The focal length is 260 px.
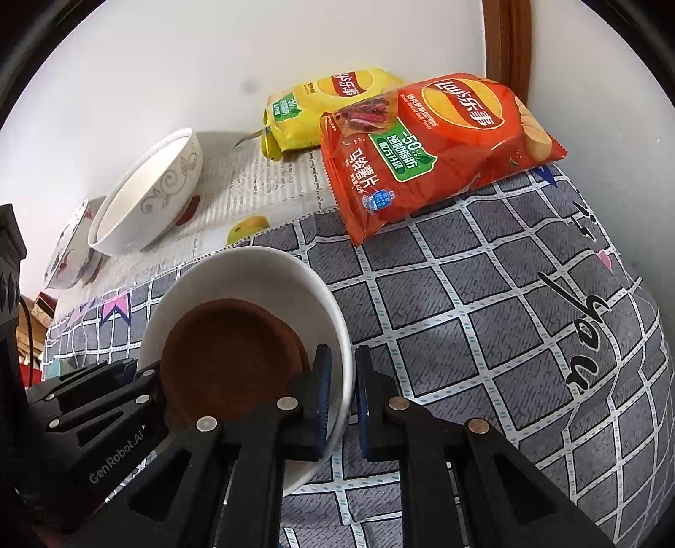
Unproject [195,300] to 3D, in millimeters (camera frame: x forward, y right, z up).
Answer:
(134, -86, -8)

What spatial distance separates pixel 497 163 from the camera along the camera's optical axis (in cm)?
14.4

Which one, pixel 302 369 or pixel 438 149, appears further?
pixel 438 149

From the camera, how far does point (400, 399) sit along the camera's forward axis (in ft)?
0.256

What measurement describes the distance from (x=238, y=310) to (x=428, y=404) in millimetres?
106

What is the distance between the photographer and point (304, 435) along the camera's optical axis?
66 millimetres

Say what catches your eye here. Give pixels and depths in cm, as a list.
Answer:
- white bowl (253, 270): 13.0 cm

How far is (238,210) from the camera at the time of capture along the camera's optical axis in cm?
23.3

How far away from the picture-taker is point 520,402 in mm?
97

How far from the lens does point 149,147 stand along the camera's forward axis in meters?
0.278

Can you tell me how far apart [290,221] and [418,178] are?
10.3cm

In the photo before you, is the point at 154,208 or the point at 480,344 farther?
the point at 154,208

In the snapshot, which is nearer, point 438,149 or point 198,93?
point 438,149

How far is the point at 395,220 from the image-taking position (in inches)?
6.13

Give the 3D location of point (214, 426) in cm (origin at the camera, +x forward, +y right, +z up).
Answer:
(6.2, -3.8, -4.2)

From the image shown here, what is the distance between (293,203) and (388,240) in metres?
0.090

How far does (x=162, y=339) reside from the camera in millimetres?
123

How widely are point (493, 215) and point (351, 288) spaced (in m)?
0.121
